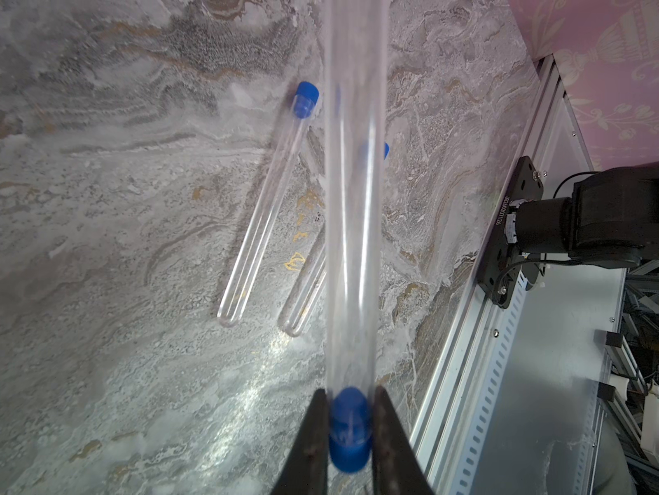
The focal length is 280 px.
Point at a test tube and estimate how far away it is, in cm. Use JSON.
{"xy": [295, 122], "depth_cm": 20.1}
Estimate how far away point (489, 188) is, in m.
0.352
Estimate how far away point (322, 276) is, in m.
0.213
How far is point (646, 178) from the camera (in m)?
0.257
